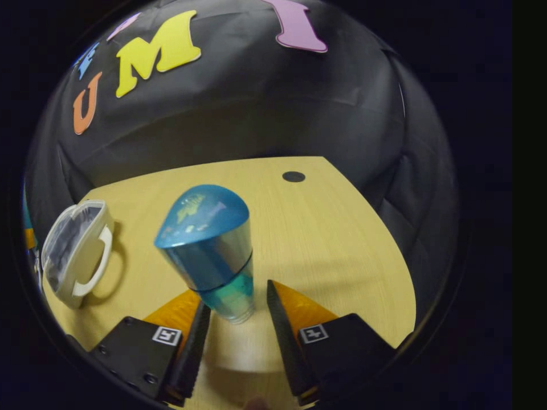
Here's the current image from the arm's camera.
Distance, pixel (240, 141) to pixel (203, 179) (metres)? Round it.
0.20
Depth difference? pixel (354, 115) vs. pixel (361, 294). (Unit: metres) Round it.
0.34
Where along the depth axis is pixel (203, 179), counting from the camera (metres)? Round it.
0.47
Tell me the distance between pixel (160, 89) and pixel (207, 122). (Unit: metres) Round it.
0.22
Of the two, pixel (240, 141) and pixel (113, 251), which one is farther back?
pixel (240, 141)
